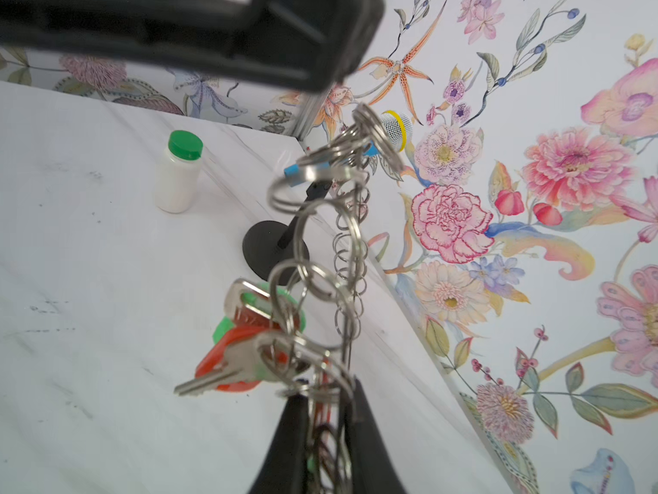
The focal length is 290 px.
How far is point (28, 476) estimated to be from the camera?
8.81 inches

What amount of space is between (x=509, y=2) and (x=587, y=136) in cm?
23.2

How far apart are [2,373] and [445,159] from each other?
62.7cm

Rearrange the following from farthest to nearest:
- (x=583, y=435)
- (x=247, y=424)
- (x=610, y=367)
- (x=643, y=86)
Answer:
(x=583, y=435) → (x=610, y=367) → (x=643, y=86) → (x=247, y=424)

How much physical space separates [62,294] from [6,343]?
0.054 metres

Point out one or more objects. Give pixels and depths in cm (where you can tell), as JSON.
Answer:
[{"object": "bottle", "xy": [178, 177], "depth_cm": 38.1}, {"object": "keys", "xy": [225, 365]}, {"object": "keyring", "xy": [346, 253]}]

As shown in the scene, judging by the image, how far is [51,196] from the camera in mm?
345

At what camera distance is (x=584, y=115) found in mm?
397

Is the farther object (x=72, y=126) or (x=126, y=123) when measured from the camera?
(x=126, y=123)

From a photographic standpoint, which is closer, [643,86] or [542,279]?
[643,86]

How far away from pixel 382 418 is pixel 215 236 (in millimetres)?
341

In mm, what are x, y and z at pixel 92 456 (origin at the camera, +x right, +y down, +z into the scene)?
(-197, 162, 247)

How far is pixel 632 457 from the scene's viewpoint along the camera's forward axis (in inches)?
16.08

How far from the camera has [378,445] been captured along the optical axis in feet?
0.228

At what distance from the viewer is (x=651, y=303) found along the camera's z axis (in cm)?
37.7

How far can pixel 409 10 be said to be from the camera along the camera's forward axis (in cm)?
55.2

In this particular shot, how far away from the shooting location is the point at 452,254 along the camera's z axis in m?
0.546

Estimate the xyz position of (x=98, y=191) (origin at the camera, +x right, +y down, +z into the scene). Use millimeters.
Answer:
(-310, -70, 379)
